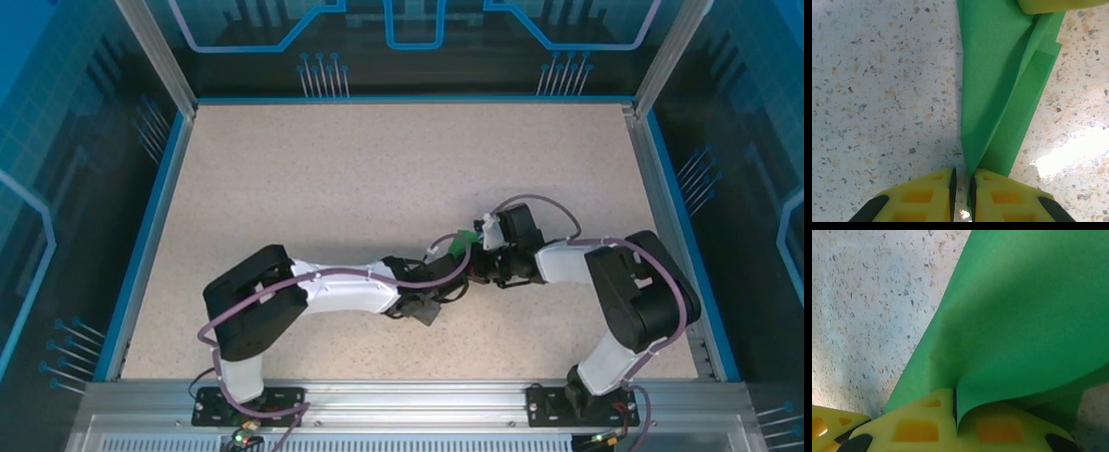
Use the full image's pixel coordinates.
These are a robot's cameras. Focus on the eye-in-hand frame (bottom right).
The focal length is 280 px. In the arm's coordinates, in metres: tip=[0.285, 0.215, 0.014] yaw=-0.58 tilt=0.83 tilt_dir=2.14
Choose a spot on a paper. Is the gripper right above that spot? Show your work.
Paper: at (1066, 270)
Going straight down, the gripper lands at: (974, 395)
Gap right in the picture ≈ 0.035 m
Gap up in the picture ≈ 0.045 m
Picture right, in the arm's axes = (cos(yaw), sin(yaw)) = (cos(-0.58), sin(-0.58)) = (0.836, -0.548)
Picture up, in the arm's axes = (-sin(yaw), cos(yaw)) = (0.548, 0.836)
Move = gap right · picture right + gap up · picture up = 0.035 · (0.836, -0.548) + 0.045 · (0.548, 0.836) = (0.054, 0.018) m
New position = tip + move = (0.285, 0.215) + (0.054, 0.018) = (0.339, 0.233) m
Length of the move = √(0.054² + 0.018²) = 0.057 m
Lined up (within 0.02 m)? 0.057 ≥ 0.02, so no
